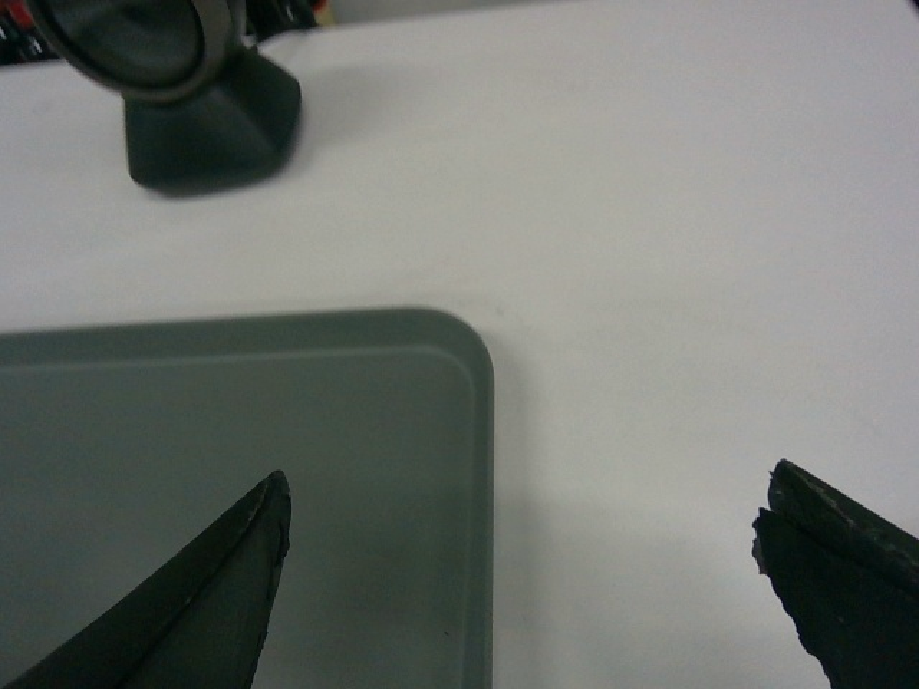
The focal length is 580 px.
Measured at the fingertips, my distance to the tray @ x=394, y=498 is 4.1 inches.
